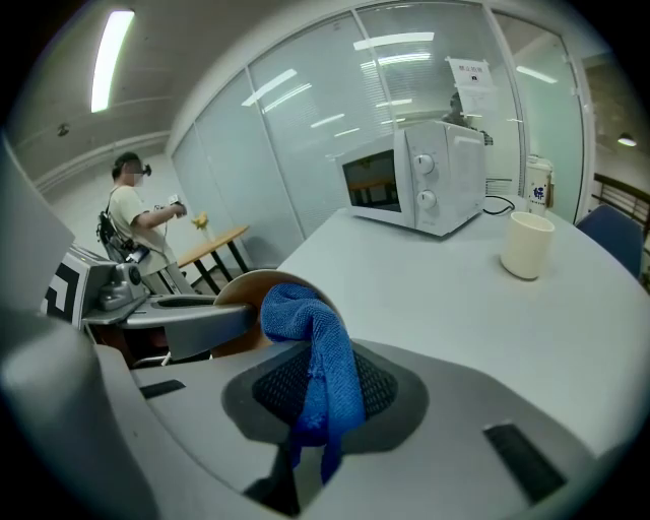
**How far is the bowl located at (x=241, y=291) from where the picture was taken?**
0.121 meters.

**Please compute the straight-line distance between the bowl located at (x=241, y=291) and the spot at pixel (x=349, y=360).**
That's roughly 0.102 meters.

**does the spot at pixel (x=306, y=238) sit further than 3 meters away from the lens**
nope

